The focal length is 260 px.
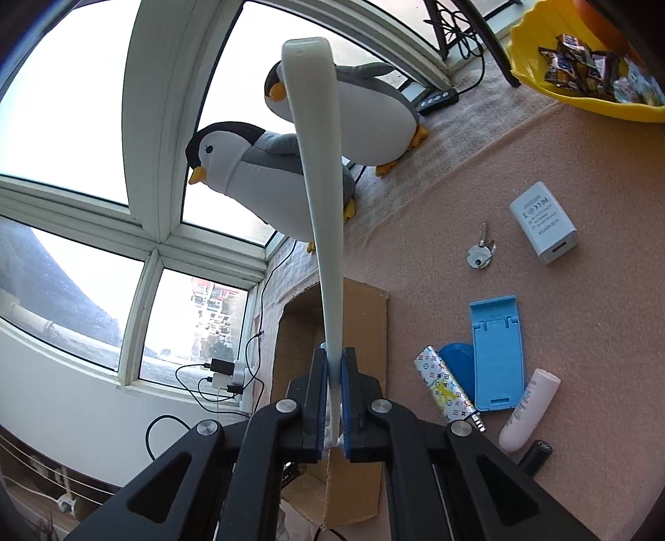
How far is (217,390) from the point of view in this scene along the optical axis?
0.627 m

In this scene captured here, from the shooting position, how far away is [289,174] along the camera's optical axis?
1.170ft

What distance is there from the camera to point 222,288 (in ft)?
2.571

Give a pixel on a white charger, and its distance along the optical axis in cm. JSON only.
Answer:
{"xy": [543, 222], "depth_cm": 12.1}

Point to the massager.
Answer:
(320, 187)

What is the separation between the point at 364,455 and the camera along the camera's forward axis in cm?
6.5

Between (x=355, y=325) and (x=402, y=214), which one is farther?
(x=402, y=214)

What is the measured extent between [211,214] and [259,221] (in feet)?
0.463

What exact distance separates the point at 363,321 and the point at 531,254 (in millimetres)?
161

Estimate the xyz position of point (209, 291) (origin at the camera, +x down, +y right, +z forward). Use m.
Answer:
(0.006, -0.399, 0.758)

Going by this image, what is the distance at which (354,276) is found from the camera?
34.5 centimetres

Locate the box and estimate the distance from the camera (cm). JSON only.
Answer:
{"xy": [365, 317], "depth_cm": 24.5}

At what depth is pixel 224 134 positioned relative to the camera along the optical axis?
0.315m

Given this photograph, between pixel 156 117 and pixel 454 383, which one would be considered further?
pixel 156 117

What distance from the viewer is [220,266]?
74.0cm

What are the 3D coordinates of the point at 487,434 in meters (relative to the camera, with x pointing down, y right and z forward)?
(0.103, 0.110, 0.138)

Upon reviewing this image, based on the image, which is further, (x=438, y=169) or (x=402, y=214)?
(x=402, y=214)

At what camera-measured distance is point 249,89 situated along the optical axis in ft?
1.017

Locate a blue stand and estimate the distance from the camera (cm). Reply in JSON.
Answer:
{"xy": [496, 353], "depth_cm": 14.6}

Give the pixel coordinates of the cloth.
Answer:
[581,187]

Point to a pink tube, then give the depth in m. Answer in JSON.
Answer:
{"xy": [527, 408], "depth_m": 0.107}

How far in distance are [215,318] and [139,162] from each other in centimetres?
51.8

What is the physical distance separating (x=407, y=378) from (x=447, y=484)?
0.176 metres
